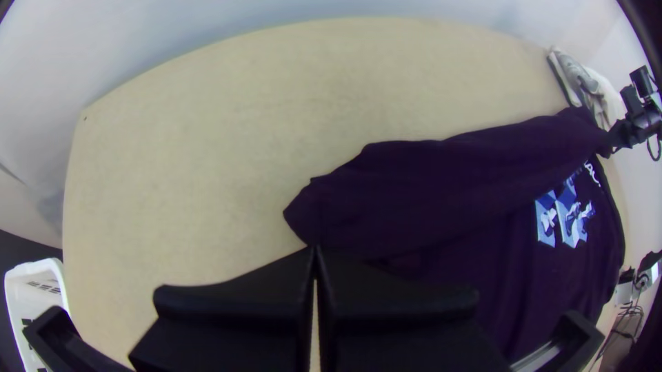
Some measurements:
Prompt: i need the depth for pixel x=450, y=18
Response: about 13.1 inches

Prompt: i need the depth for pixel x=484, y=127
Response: about 8.5 inches

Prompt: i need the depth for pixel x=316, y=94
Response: about 8.7 inches

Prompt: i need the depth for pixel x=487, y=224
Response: about 6.7 inches

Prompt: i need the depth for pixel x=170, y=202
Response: about 7.3 inches

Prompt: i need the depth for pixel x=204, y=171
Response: about 7.7 inches

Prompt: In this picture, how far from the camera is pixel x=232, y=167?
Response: about 7.7 inches

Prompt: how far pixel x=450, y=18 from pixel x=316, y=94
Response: about 15.5 inches

